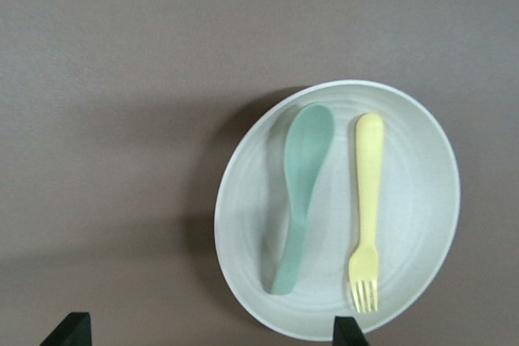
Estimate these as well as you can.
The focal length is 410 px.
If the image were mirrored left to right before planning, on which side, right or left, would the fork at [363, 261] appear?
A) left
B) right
A

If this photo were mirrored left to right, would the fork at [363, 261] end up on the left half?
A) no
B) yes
B

